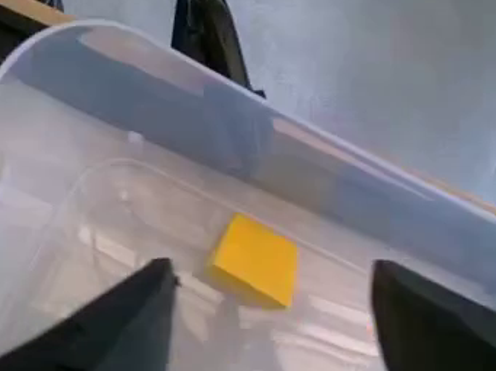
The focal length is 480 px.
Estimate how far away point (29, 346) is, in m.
0.07
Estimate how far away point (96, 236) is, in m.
0.20
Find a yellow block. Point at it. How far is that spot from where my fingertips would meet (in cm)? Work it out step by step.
Where the fingertips would meet: at (272, 287), depth ≈ 10.9 cm
Yellow block: at (252, 264), depth ≈ 19.1 cm
Forward = object depth - fingertip depth = 19.1 - 10.9 = 8.2 cm
Right of the fingertips ≈ 0.0 cm
Down from the fingertips ≈ 0.4 cm
Distance = √(forward² + right² + down²) = √(8.2² + 0.0² + 0.4²) = 8.2 cm
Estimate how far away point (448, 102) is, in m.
1.14
